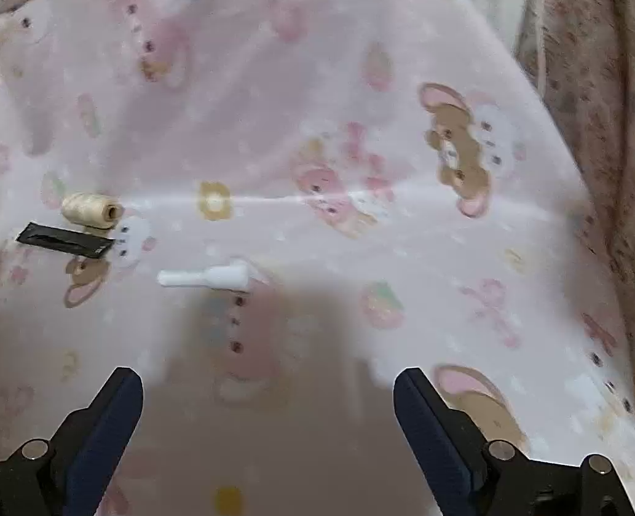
Prompt: i need the depth for the surface at x=155, y=173
Response: Looks like 24.0 centimetres.

Prompt: i need the depth for the surface at x=234, y=382
Response: Looks like 16.0 centimetres.

Prompt: i need the depth for the surface at x=326, y=77
Response: Looks like 20.1 centimetres.

Prompt: i need the depth for the surface at x=155, y=424
Response: Looks like 14.3 centimetres.

Prompt: i need the depth for the surface at x=113, y=116
Response: Looks like 20.8 centimetres.

